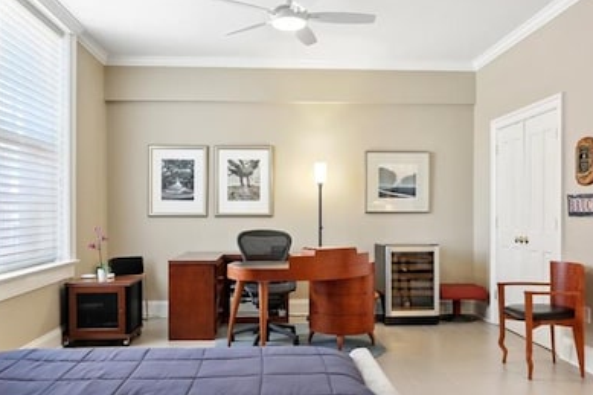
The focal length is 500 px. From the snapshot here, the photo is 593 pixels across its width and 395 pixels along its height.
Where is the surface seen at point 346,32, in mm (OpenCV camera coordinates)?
(488, -1581, 4980)

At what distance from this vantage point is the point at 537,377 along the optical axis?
363cm

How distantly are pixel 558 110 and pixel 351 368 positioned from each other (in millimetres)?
3169

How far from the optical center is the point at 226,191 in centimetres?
592

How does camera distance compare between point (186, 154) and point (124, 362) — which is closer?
point (124, 362)

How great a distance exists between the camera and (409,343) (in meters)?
4.66

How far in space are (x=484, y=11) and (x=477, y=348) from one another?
9.82 ft

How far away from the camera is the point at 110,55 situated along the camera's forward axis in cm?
573

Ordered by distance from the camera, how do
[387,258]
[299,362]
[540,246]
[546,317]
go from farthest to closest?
1. [387,258]
2. [540,246]
3. [546,317]
4. [299,362]

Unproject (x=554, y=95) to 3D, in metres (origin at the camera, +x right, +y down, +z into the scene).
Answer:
(2.22, -0.87, 4.38)

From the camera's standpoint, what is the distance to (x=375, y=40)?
5.20 m

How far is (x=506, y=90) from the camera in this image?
5288mm

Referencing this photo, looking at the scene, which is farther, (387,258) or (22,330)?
(387,258)

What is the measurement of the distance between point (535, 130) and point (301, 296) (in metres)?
3.09

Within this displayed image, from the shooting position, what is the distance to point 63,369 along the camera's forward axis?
2.30 metres

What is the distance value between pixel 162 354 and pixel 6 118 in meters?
2.31

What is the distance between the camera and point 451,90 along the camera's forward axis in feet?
19.7

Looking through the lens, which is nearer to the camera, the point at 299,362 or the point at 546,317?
the point at 299,362

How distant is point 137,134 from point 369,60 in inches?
110

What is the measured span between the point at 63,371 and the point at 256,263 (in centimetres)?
248

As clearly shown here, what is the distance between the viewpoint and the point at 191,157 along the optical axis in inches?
233

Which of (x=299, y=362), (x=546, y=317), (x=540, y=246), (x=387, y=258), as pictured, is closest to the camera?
(x=299, y=362)

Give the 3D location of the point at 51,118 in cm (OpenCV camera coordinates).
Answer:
(-214, -68, 445)
